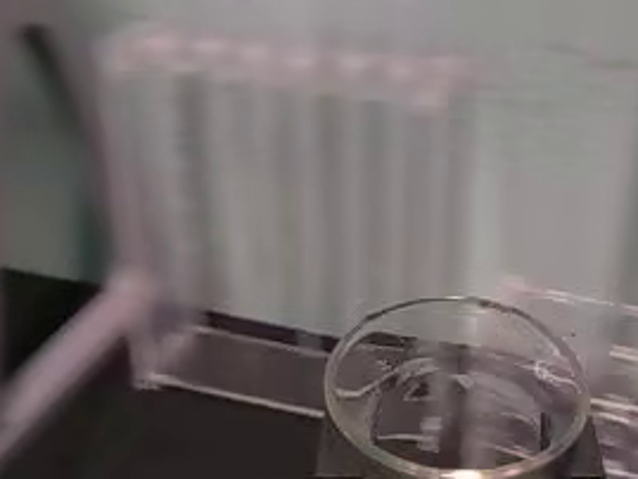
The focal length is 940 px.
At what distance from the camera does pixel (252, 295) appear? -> 0.542 meters
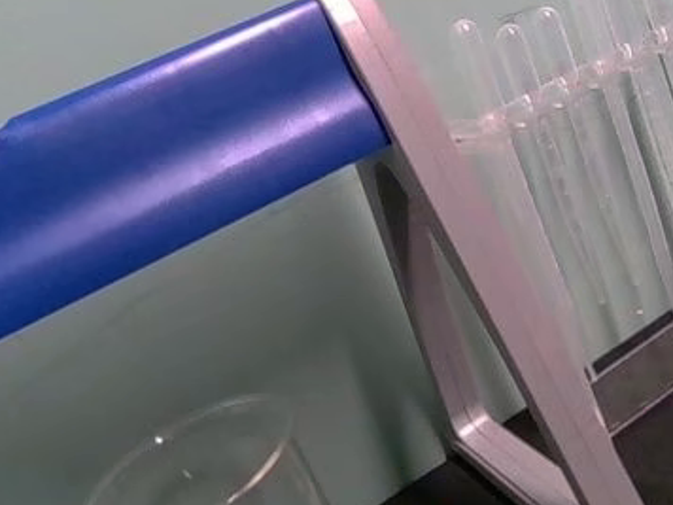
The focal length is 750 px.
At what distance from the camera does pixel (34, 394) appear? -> 0.445 meters
